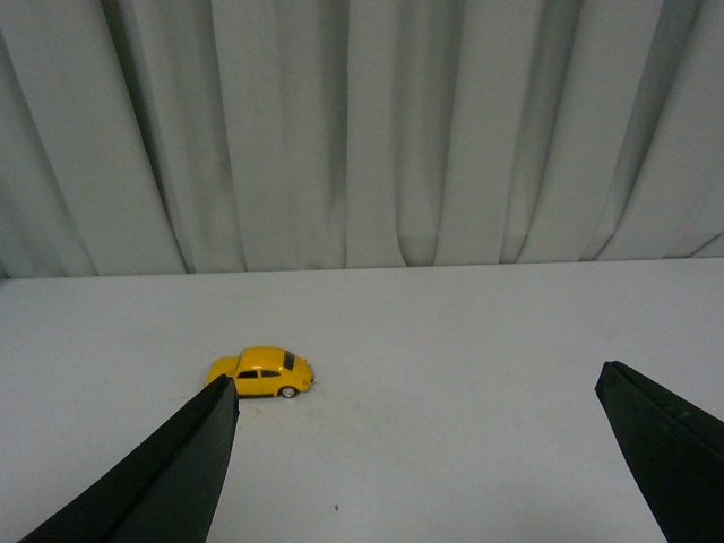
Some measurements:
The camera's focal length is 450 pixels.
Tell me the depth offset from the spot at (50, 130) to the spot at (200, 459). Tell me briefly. Estimated -15.2 inches.
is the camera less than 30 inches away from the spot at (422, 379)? yes
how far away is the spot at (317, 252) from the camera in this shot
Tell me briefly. Roughly 22.7 inches from the viewpoint.
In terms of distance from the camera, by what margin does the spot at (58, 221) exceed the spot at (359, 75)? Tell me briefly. Around 3.6 inches deeper.
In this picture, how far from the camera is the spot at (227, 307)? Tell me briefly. About 22.4 inches.
